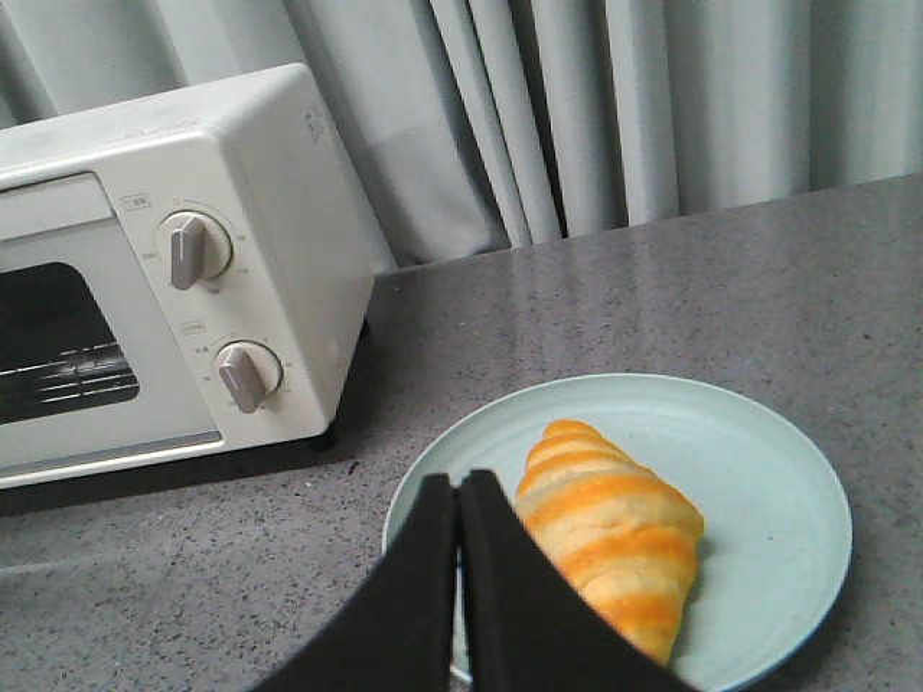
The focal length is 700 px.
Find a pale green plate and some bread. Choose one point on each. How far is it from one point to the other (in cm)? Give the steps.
Pale green plate: pixel (770, 498), depth ≈ 32.2 cm
Bread: pixel (616, 529), depth ≈ 27.4 cm
Difference in the image plane ≈ 8.0 cm
Depth difference = 32.2 − 27.4 = 4.8 cm
Distance = √(difference in the image plane² + depth difference²) = √(8.0² + 4.8²) = 9.3 cm
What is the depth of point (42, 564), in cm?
40.1
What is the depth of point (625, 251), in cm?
59.9
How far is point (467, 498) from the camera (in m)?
0.100
